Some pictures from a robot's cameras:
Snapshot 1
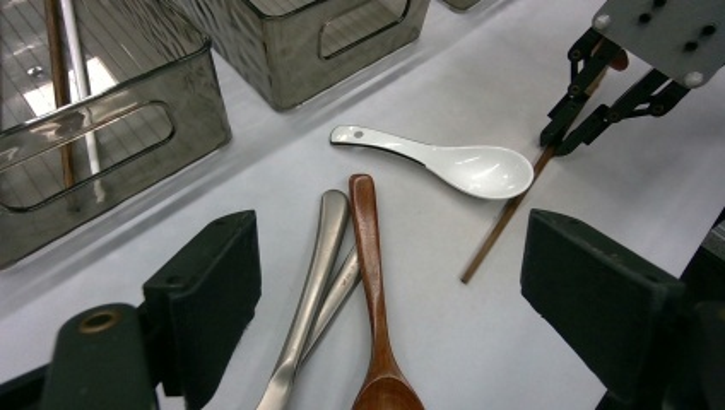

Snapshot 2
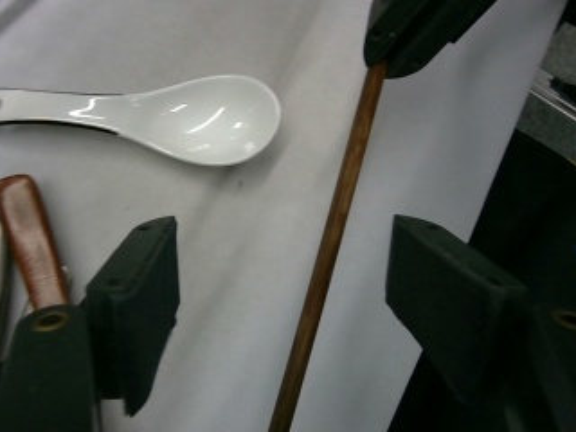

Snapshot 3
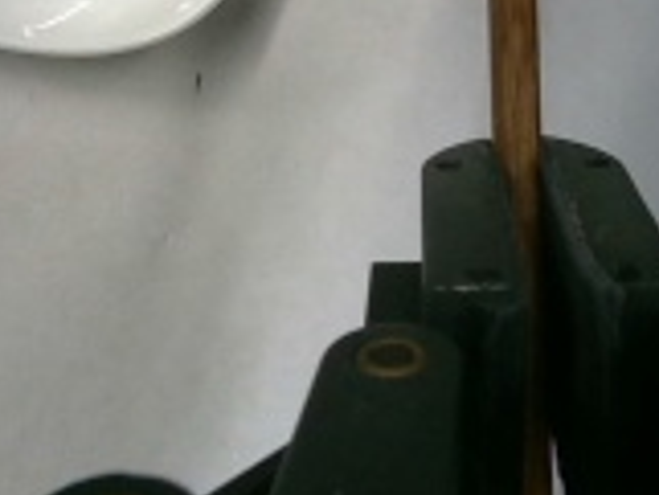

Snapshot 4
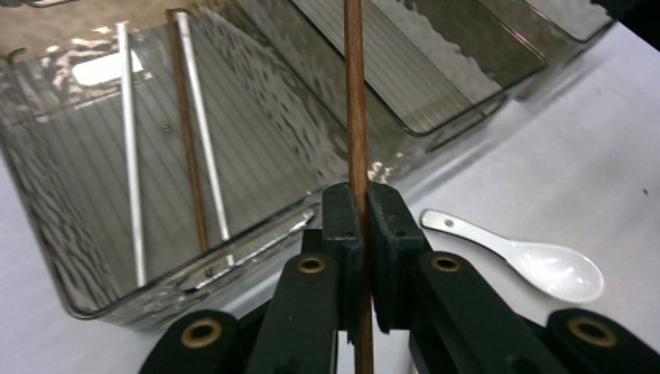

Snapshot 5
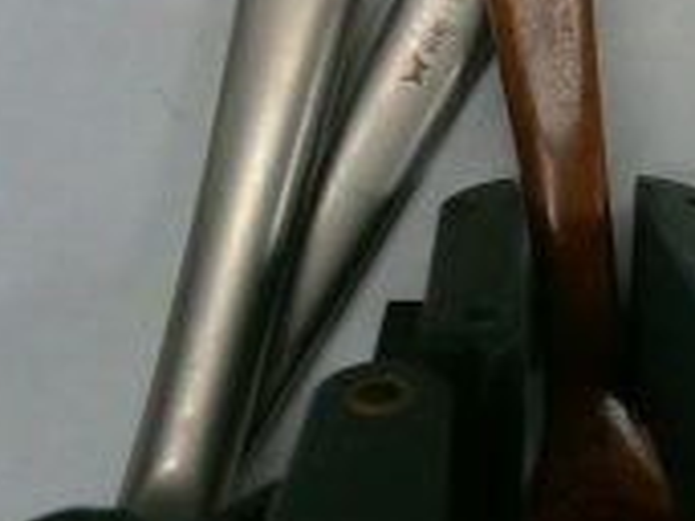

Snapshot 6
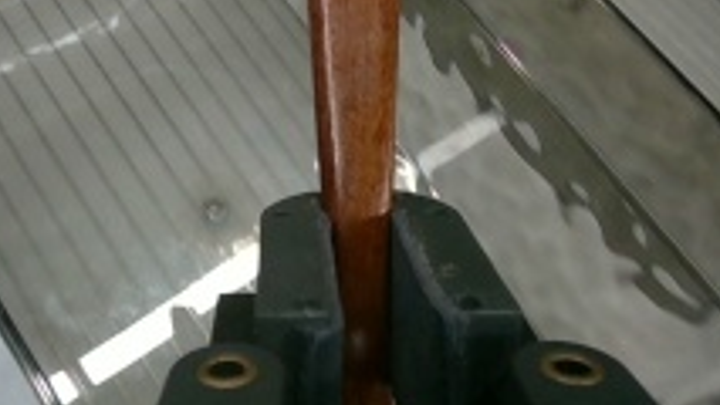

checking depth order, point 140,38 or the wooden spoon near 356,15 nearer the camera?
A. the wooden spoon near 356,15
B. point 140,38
A. the wooden spoon near 356,15
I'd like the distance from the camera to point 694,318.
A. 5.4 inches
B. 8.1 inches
B. 8.1 inches
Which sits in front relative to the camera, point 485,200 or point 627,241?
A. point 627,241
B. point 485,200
A. point 627,241
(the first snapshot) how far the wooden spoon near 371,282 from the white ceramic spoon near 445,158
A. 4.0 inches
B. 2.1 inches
A. 4.0 inches
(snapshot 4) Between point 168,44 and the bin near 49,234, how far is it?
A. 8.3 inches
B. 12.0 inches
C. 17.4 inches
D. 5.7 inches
A. 8.3 inches
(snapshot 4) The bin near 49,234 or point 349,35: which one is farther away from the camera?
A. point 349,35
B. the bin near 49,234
B. the bin near 49,234
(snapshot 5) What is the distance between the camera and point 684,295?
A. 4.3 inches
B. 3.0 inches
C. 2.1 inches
B. 3.0 inches
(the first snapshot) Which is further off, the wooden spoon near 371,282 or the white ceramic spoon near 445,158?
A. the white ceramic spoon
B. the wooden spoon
A. the white ceramic spoon
